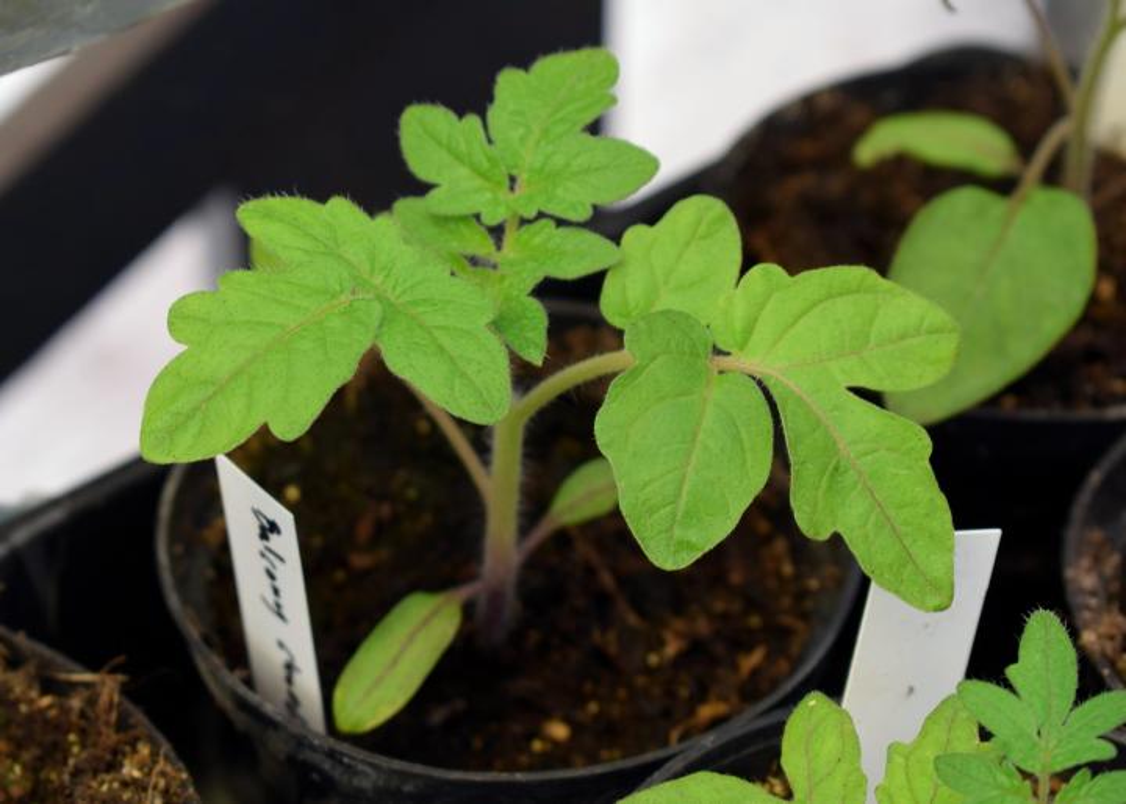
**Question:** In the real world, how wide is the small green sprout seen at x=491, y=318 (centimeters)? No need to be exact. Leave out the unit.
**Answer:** 9

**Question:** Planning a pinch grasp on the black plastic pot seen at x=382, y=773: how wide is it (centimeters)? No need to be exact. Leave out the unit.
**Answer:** 8

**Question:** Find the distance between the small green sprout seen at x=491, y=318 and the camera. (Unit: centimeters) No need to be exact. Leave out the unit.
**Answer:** 27

